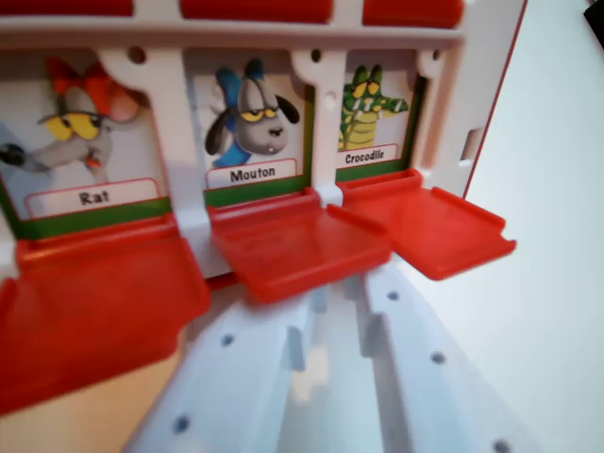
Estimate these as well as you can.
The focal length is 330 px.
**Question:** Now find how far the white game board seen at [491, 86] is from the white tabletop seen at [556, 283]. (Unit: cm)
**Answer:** 8.6 centimeters

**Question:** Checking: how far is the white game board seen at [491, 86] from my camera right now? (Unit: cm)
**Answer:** 8.2 centimeters

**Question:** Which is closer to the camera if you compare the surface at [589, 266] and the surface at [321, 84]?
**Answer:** The surface at [321, 84]

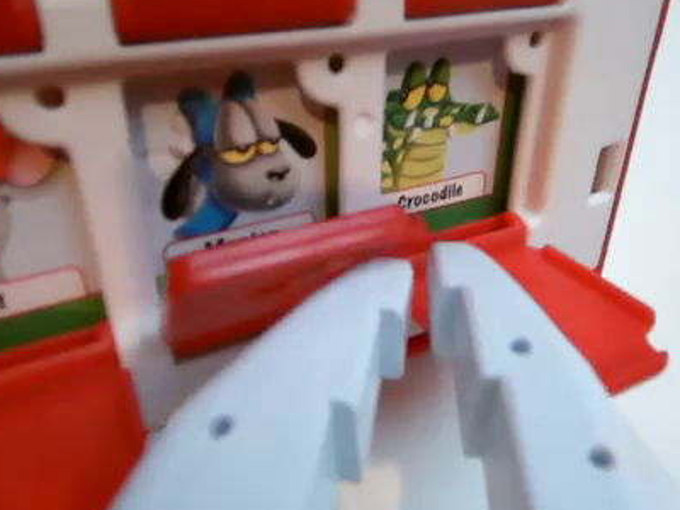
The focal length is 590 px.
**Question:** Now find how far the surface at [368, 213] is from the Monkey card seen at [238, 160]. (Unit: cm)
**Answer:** 1.8 centimeters

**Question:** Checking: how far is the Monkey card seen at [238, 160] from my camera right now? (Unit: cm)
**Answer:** 7.6 centimeters

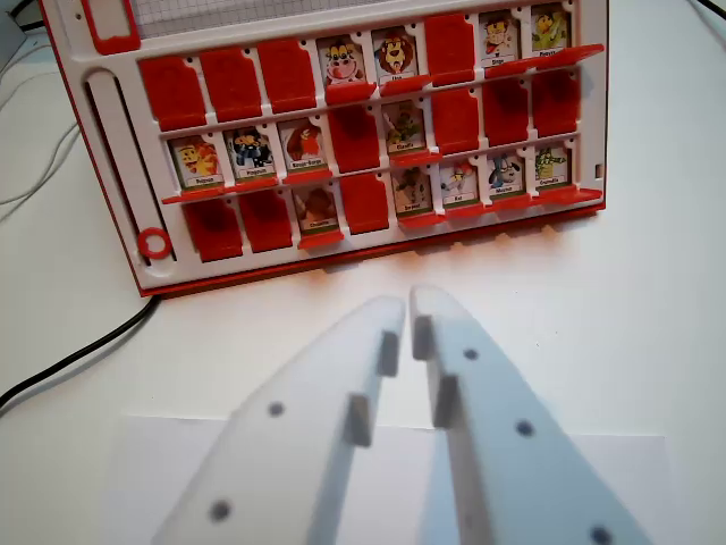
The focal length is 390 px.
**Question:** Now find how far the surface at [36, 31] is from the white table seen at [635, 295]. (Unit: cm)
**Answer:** 58.3 centimeters

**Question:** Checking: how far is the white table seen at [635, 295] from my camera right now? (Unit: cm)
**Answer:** 24.3 centimeters

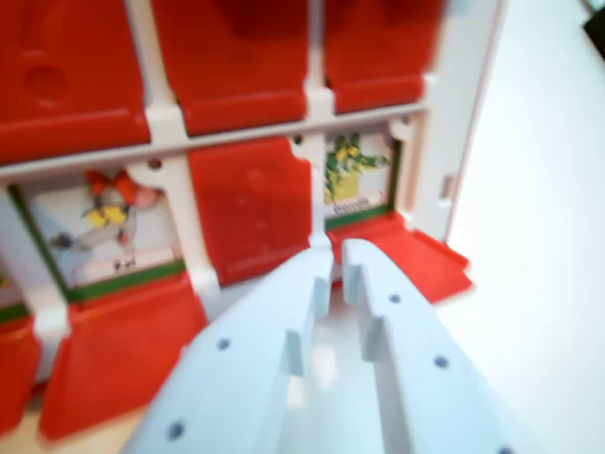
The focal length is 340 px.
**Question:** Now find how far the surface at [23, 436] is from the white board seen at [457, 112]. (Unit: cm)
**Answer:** 13.6 centimeters

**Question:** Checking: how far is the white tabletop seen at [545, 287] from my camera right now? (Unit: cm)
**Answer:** 13.5 centimeters

